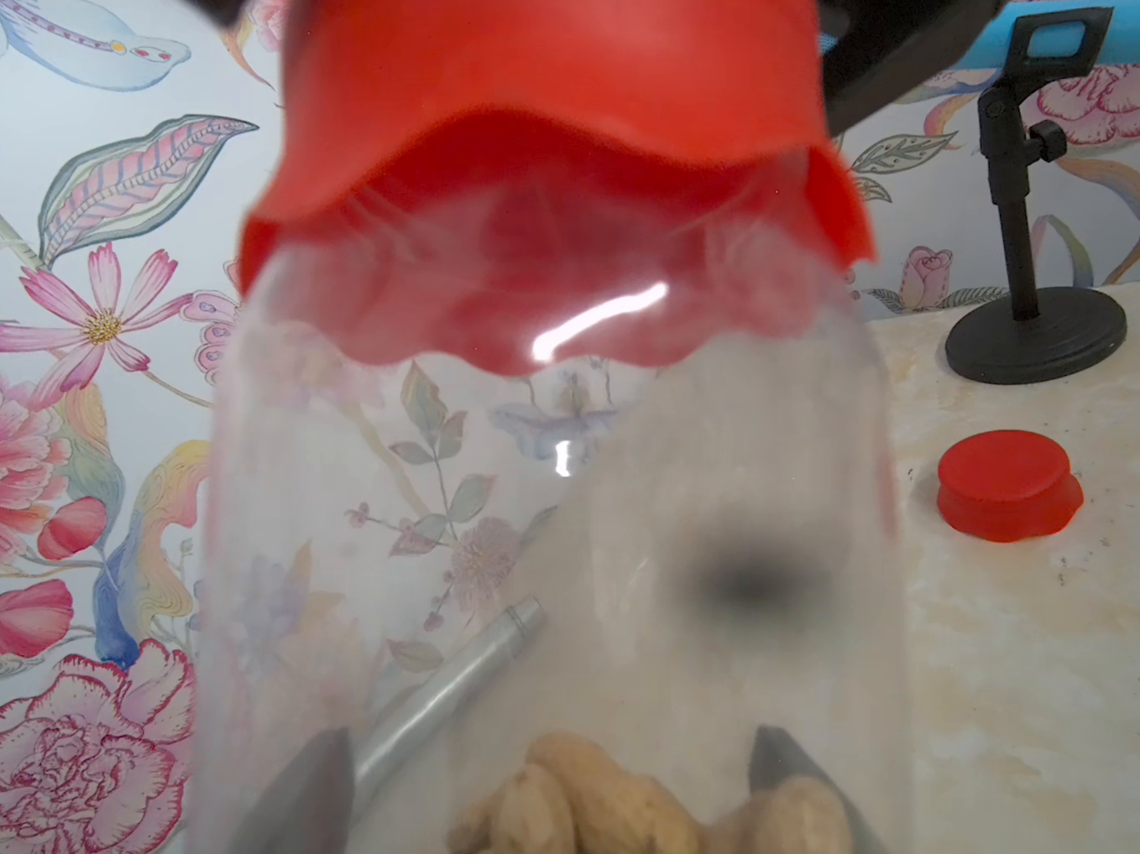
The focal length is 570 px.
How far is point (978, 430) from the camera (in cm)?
42.3
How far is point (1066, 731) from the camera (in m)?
0.262
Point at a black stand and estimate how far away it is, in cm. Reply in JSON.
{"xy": [1035, 336], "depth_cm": 44.3}
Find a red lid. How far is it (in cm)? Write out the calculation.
Pixel: (1012, 493)
Edges: (1010, 430), (1010, 541)
Size in the image = 541 − 430 = 111 px
Real size ≈ 7.0 cm
Distance from the camera = focal length × real size ÷ size in the image = 570 × 7.0 ÷ 111 = 35.9 cm
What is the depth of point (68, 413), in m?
0.351
